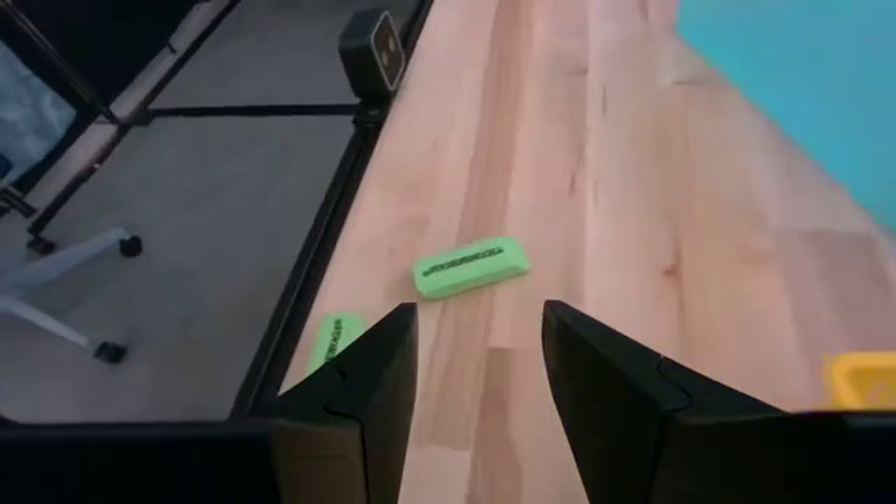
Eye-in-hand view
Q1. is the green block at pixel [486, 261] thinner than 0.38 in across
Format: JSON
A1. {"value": false}

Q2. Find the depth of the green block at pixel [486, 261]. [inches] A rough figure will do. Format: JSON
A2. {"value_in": 9}

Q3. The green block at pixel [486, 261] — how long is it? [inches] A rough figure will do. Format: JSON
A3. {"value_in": 2}

